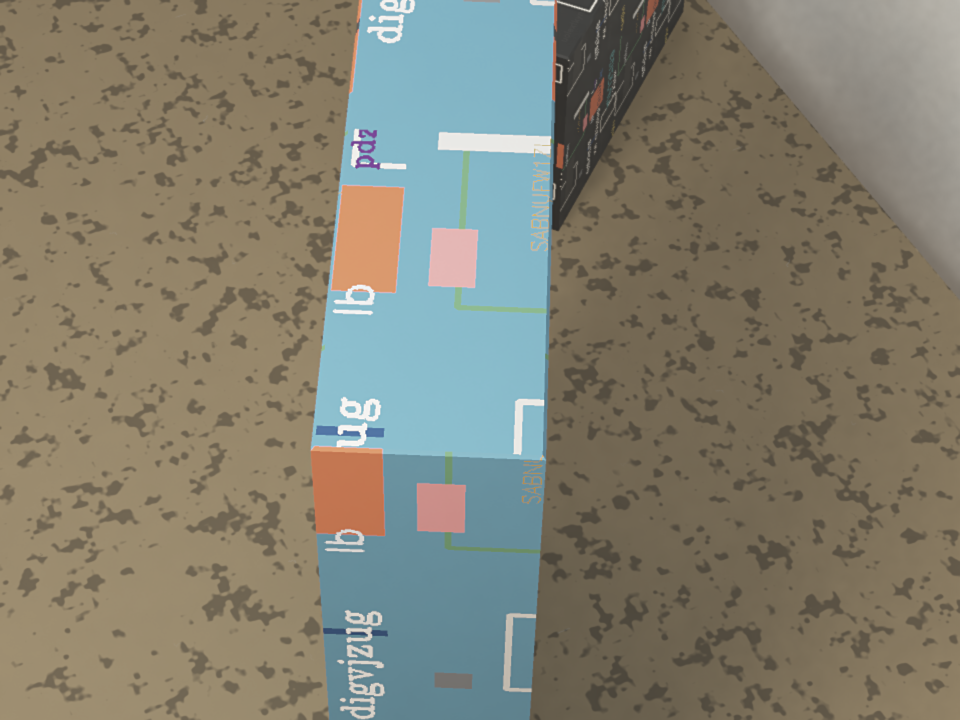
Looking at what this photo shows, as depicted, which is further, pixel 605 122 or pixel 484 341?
pixel 605 122

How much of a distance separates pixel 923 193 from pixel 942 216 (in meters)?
0.016

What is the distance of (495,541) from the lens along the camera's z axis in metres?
0.533

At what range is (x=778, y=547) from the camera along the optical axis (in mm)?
880

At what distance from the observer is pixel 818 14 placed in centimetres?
107.6

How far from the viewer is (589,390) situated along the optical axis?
0.929 metres

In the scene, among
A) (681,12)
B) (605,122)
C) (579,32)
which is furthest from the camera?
(681,12)

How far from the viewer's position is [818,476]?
35.53 inches

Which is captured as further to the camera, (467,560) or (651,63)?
(651,63)

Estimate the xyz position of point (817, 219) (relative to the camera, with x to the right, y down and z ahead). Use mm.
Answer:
(148, -62, 992)

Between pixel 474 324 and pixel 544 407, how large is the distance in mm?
29

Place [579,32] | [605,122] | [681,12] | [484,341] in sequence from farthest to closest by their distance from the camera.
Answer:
1. [681,12]
2. [605,122]
3. [579,32]
4. [484,341]

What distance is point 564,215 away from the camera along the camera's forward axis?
3.231ft

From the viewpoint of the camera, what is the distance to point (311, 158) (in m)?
1.011

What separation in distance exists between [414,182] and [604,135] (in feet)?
1.489

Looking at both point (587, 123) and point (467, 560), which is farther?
point (587, 123)

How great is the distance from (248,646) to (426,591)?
31.0 cm

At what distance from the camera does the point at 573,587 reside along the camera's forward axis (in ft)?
2.844

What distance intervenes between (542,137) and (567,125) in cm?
36.8

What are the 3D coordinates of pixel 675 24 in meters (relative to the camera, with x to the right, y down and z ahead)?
(0.092, -0.159, 1.069)

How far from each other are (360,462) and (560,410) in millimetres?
415

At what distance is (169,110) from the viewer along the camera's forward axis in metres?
1.029

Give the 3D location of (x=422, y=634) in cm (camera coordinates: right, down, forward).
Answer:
(-1.4, 6.9, 56.6)
